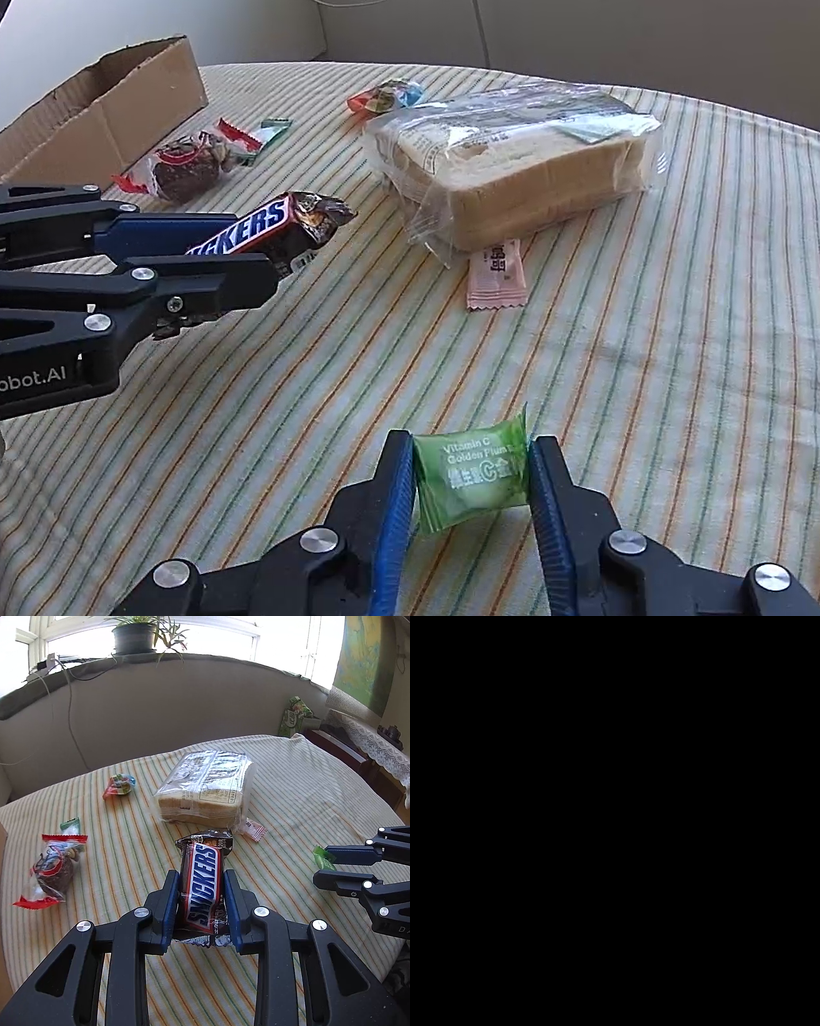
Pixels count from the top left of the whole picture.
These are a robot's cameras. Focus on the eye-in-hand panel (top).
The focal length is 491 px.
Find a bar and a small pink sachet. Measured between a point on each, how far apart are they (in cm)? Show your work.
Bar: pixel (249, 228), depth ≈ 15.5 cm
Small pink sachet: pixel (497, 276), depth ≈ 18.6 cm
Offset across the image ≈ 8.8 cm
Depth offset = 18.6 - 15.5 = 3.1 cm
Distance = sqrt(offset across the image^2 + depth offset^2) = sqrt(8.8^2 + 3.1^2) = 9.3 cm
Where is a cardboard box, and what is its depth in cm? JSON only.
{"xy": [107, 117], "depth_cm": 24.4}
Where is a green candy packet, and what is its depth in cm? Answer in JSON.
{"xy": [474, 483], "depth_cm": 11.7}
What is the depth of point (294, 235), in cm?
15.6
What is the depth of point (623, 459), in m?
0.136
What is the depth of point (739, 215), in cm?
20.2
